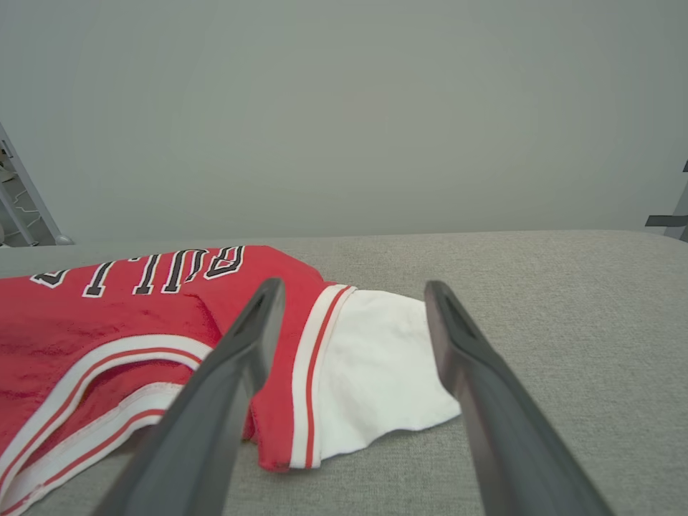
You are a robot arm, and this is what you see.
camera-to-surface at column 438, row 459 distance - 18.2 cm.
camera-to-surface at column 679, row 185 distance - 49.3 cm.
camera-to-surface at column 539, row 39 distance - 42.0 cm.
